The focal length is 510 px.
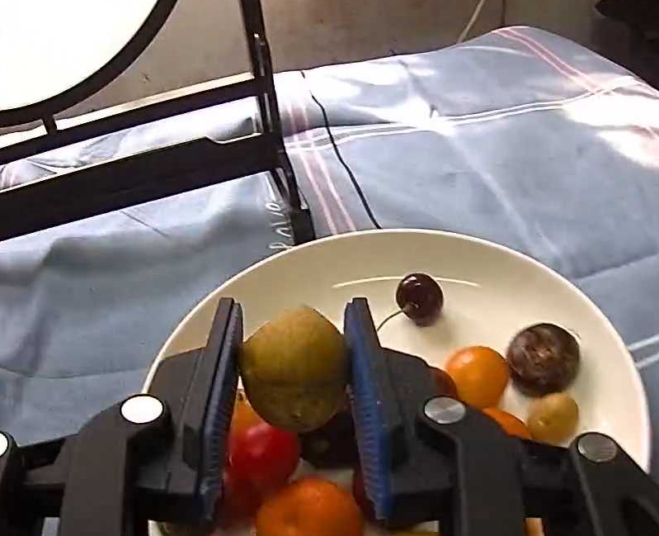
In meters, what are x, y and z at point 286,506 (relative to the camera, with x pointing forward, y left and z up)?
(0.191, 0.016, -0.098)

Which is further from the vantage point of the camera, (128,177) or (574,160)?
(574,160)

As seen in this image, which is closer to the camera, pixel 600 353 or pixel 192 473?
pixel 192 473

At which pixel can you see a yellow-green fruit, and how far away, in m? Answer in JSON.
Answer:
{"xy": [294, 378], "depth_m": 0.112}

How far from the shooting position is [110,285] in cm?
36.0

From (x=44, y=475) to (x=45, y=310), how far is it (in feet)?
1.022

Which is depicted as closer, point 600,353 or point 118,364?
point 600,353

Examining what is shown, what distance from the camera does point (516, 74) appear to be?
1.827ft

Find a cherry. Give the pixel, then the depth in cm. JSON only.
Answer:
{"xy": [420, 297], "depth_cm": 29.6}

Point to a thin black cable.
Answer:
(350, 174)

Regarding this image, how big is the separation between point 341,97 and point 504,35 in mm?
301

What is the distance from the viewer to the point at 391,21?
1.032 m

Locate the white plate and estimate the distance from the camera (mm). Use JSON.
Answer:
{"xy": [505, 263], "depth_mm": 302}

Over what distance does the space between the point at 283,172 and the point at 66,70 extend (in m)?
0.187

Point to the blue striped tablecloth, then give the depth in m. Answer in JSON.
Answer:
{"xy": [546, 143], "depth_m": 0.446}

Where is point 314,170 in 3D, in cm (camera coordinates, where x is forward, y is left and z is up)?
(45.1, 1.3, 8.7)

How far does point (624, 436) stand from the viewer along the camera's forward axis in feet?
0.696

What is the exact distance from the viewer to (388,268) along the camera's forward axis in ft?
1.056

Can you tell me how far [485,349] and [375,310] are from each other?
84mm

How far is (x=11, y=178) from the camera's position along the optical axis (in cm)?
47.0

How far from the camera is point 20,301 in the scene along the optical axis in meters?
0.338

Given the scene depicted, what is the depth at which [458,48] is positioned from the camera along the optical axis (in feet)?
2.053
